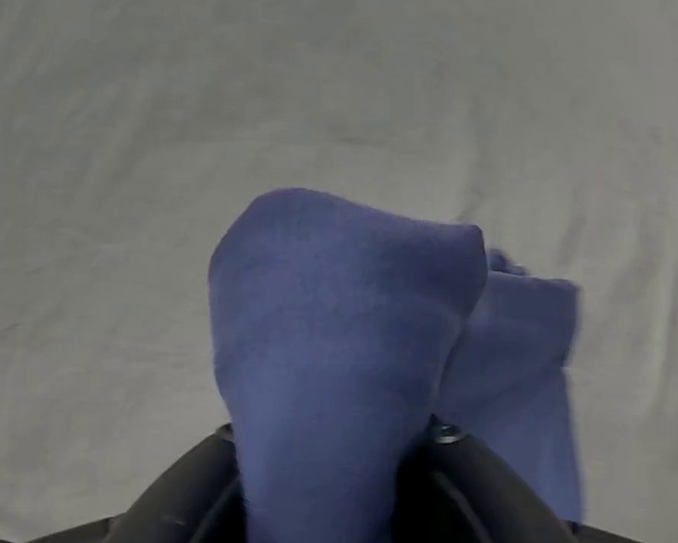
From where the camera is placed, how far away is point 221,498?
7.4cm

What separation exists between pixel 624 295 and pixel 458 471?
0.225 metres

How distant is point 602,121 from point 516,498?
0.957 ft

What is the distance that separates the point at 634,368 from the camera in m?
0.234

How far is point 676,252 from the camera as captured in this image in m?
0.261

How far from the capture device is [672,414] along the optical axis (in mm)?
243

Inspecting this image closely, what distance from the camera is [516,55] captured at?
25.0 cm

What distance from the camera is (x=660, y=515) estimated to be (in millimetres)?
234

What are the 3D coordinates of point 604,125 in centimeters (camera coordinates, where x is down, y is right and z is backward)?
(-10.2, 19.5, -26.3)

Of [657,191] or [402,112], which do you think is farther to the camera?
[657,191]

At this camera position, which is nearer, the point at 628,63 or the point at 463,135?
the point at 463,135

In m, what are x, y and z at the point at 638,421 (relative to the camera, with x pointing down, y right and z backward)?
(0.105, 0.196, -0.232)

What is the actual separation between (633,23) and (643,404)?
1.122ft

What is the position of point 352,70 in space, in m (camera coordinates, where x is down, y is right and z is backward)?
(-0.111, 0.008, -0.221)

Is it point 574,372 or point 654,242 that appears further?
point 654,242

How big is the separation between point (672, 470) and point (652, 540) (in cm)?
5.8

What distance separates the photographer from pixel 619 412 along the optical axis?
0.227 m

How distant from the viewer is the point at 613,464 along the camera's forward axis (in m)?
0.222

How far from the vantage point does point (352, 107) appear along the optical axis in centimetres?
21.7

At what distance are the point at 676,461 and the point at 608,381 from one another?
122 mm
